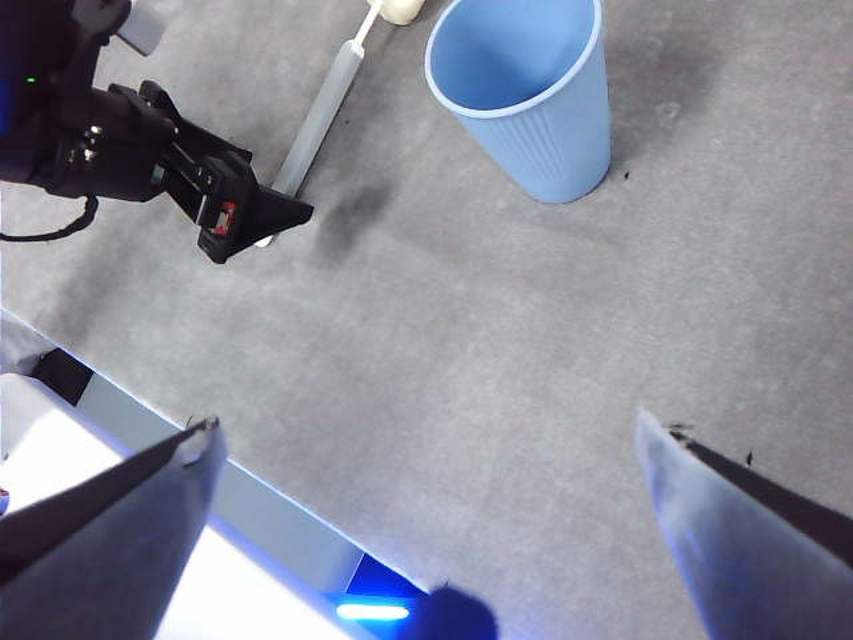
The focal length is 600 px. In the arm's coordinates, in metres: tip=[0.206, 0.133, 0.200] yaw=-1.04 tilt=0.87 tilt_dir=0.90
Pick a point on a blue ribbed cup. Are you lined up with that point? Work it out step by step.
Blue ribbed cup: pixel (513, 66)
Going straight down, the gripper lands at: (583, 521)
Error right in the picture ≈ -0.004 m
Error up in the picture ≈ 0.227 m
Picture right, in the arm's axes = (cos(yaw), sin(yaw)) = (cos(-1.04), sin(-1.04)) = (0.506, -0.862)
Picture up, in the arm's axes = (-sin(yaw), cos(yaw)) = (0.862, 0.506)
Move = error right × picture right + error up × picture up = -0.004 × (0.506, -0.862) + 0.227 × (0.862, 0.506) = (0.194, 0.118) m
New position = tip + move = (0.206, 0.133) + (0.194, 0.118) = (0.400, 0.251) m
Distance to move = √(0.194² + 0.118²) = 0.227 m
Lined up (within 0.02 m)? 0.227 ≥ 0.02, so no
